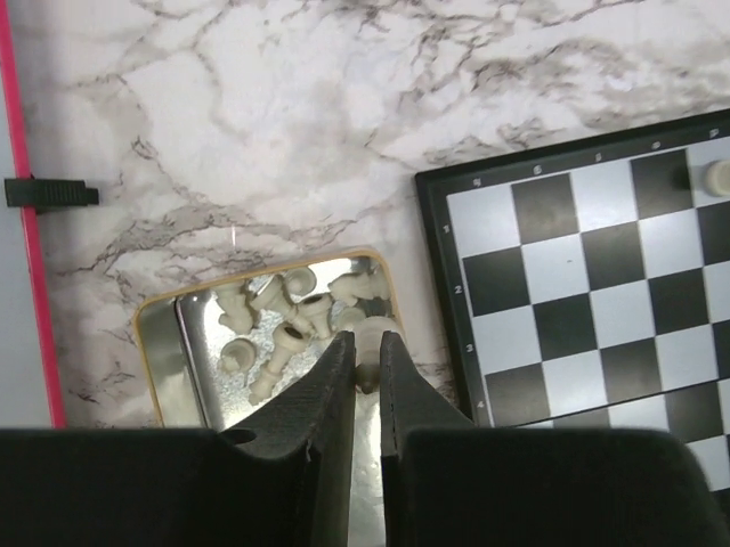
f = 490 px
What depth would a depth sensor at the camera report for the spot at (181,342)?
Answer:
26.8 cm
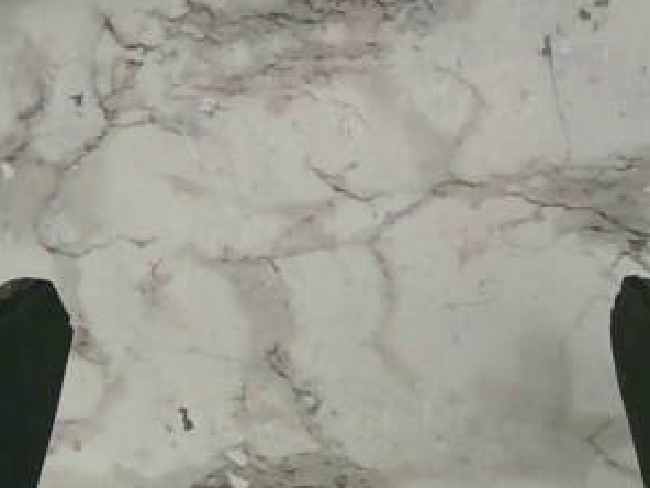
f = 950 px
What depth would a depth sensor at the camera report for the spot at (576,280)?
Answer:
31.8 cm
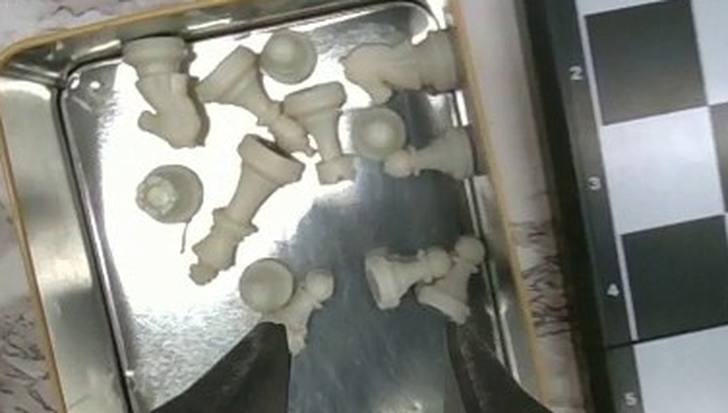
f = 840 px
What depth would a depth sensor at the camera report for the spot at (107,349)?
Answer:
25.4 cm
